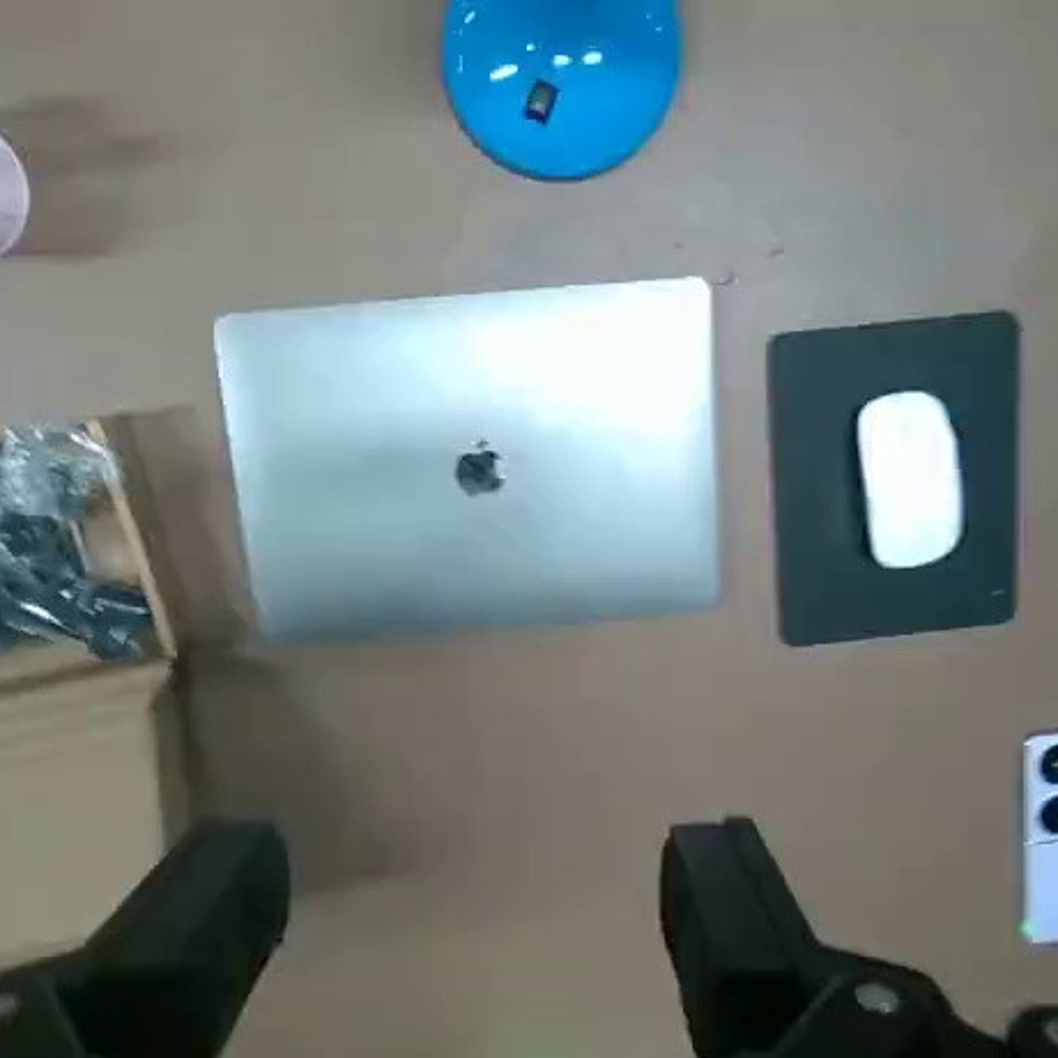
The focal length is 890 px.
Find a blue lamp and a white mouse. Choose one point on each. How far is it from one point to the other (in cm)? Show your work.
Blue lamp: at (560, 86), depth ≈ 52.0 cm
White mouse: at (907, 438), depth ≈ 55.5 cm
Offset across the image ≈ 29.8 cm
Depth offset = 55.5 − 52.0 = 3.5 cm
Total distance = √(offset across the image² + depth offset²) = √(29.8² + 3.5²) = 30.0 cm
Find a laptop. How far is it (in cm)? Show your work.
Position in the image: (458, 461)
Edge pixels: (238, 479), (713, 444)
Size in the image = √((713 − 238)² + (479 − 444)²) = 476 px
Real size ≈ 30.4 cm
Depth = focal length × real size ÷ size in the image = 890 × 30.4 ÷ 476 = 56.8 cm
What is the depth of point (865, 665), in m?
0.611
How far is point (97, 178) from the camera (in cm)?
52.8
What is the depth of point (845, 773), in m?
0.627
